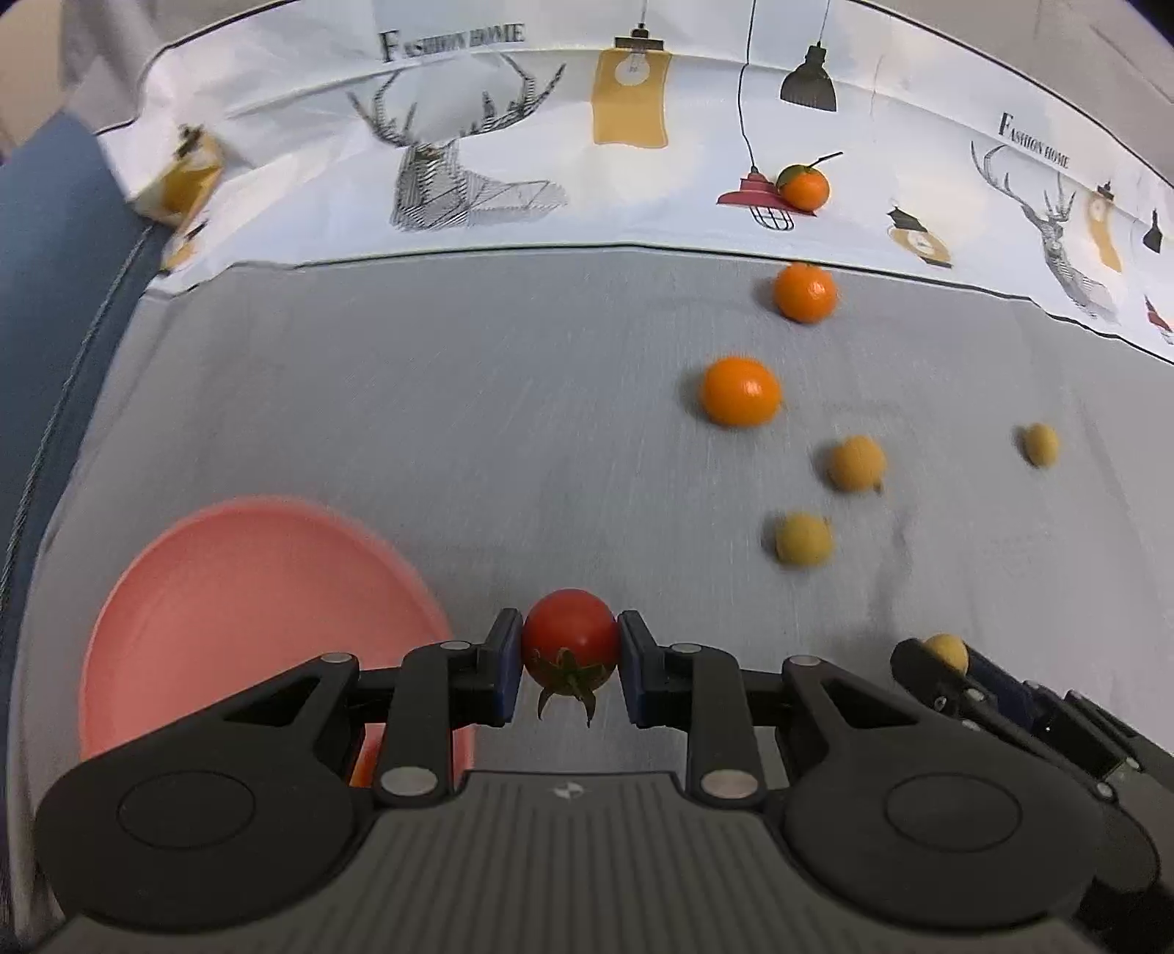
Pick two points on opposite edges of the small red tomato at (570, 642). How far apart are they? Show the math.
True span ≈ 2.7 cm
Edge pixels: (563, 694), (578, 589)
Span in pixels = √((578 - 563)² + (694 - 589)²) = 106 px
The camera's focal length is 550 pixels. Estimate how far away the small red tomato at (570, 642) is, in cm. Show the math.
Depth = focal length × true span / span in pixels = 550 × 2.7 / 106 = 14.0 cm
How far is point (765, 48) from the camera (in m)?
0.327
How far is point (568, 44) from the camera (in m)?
0.314
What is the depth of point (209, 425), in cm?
25.8
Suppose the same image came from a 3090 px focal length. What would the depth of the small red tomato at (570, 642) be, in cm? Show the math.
Depth = focal length × true span / span in pixels = 3090 × 2.7 / 106 = 78.7 cm
